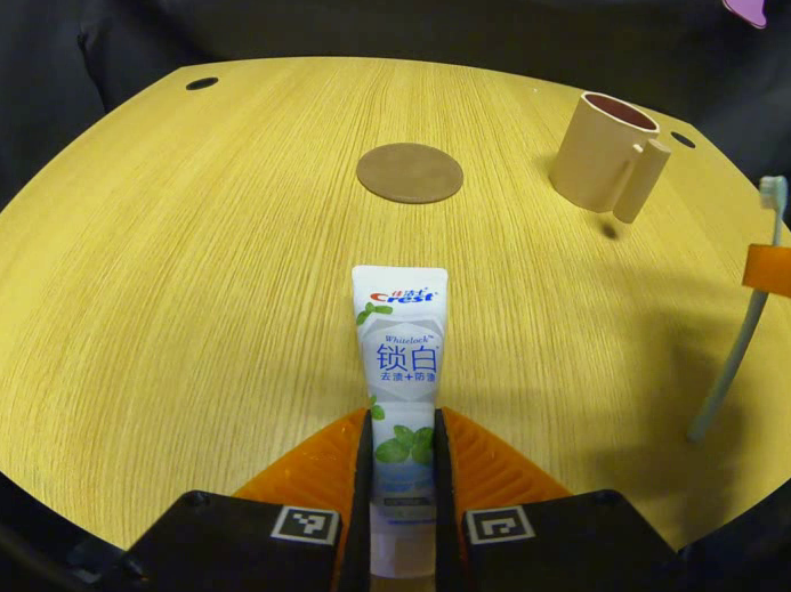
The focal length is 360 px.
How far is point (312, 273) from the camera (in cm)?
20.7
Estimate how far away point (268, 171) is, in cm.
27.0
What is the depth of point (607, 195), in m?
0.258
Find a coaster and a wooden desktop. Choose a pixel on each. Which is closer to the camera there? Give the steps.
Coaster: pixel (411, 172), depth ≈ 27.9 cm
Wooden desktop: pixel (162, 283), depth ≈ 18.9 cm
Comparison: 18.9 < 27.9
Closer to the camera: wooden desktop
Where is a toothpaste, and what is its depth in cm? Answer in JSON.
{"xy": [401, 369], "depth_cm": 13.0}
